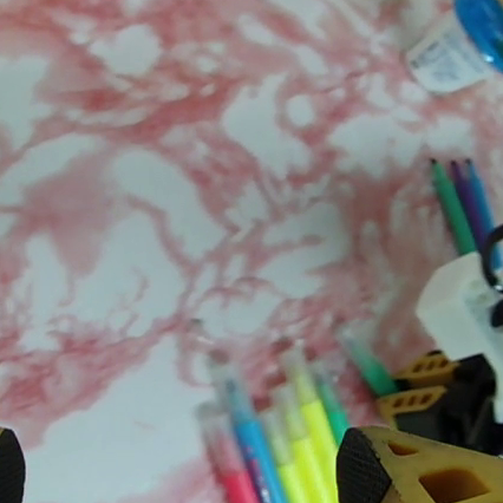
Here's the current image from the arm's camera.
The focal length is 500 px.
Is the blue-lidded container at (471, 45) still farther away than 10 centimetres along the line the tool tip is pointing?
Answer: Yes.
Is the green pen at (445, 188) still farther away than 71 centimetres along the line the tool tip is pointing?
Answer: No.
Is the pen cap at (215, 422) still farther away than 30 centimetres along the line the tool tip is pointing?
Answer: No.
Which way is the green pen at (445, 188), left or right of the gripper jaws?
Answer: Right.
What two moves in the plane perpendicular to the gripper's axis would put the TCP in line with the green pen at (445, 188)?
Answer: 24.1 centimetres right, 8.6 centimetres down.
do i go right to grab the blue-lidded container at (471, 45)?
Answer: Yes.
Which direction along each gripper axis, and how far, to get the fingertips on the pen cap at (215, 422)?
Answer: 1.8 centimetres right, 14.2 centimetres down, 12.2 centimetres forward.
